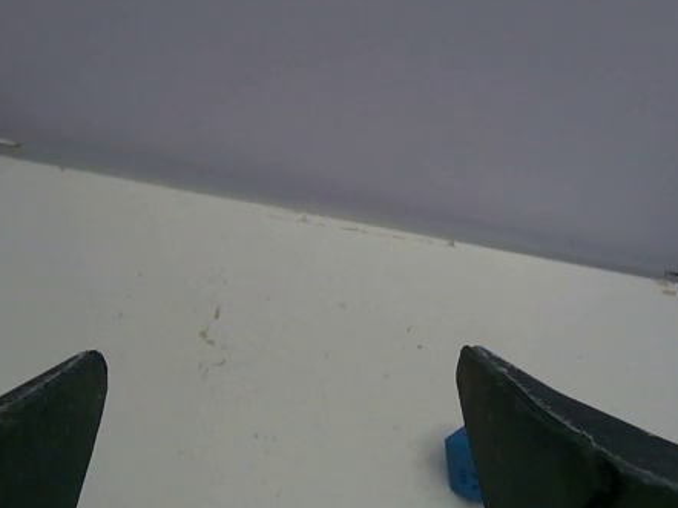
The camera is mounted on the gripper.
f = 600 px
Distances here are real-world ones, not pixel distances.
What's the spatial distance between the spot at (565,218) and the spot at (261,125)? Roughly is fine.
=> 50 centimetres.
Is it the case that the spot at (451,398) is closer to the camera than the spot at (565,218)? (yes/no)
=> Yes.
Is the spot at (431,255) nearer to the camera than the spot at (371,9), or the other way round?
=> The spot at (371,9).
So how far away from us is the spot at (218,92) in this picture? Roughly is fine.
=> 76 centimetres.
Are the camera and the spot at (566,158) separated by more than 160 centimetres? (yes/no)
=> No.
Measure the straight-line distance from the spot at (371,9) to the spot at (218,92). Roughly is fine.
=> 22 centimetres.
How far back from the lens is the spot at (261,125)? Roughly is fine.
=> 79 centimetres.
